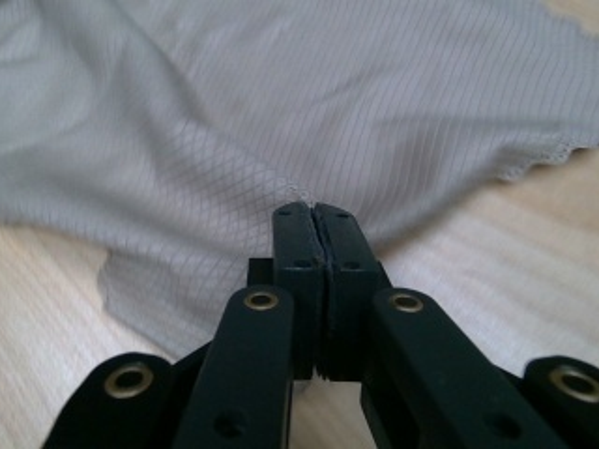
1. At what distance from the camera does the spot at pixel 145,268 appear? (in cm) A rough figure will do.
10 cm
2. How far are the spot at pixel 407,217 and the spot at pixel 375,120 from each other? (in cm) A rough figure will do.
4 cm
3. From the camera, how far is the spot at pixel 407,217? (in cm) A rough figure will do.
13 cm
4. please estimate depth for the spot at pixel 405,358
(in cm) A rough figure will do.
6 cm
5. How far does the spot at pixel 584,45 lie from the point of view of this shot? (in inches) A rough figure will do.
6 in
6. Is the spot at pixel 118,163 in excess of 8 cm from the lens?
yep
